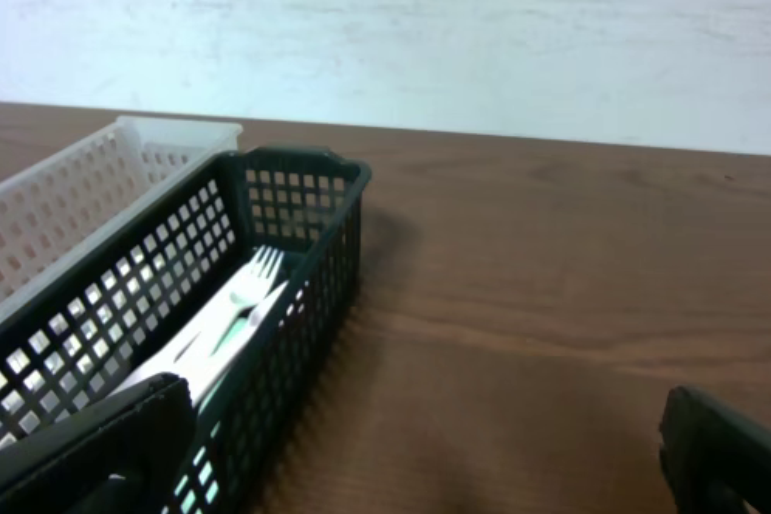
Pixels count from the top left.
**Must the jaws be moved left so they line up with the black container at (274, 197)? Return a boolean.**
true

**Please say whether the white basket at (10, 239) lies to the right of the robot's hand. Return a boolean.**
false

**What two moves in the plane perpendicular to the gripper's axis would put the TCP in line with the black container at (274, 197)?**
11.6 cm to the left, 6.3 cm down.

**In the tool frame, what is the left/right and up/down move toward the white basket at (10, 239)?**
28.9 cm to the left, 7.5 cm down.

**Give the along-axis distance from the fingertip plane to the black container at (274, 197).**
Approximately 29.3 cm.

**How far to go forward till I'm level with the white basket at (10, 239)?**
Approx. 24.1 cm.

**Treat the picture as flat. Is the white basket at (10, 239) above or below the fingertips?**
Above.

